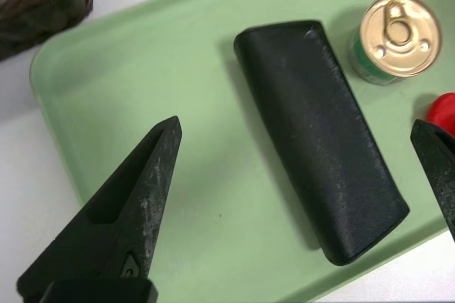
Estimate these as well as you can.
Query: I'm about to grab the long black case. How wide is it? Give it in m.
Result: 0.069
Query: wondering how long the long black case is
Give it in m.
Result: 0.174
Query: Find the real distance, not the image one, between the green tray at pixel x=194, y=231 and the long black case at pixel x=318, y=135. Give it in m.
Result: 0.121
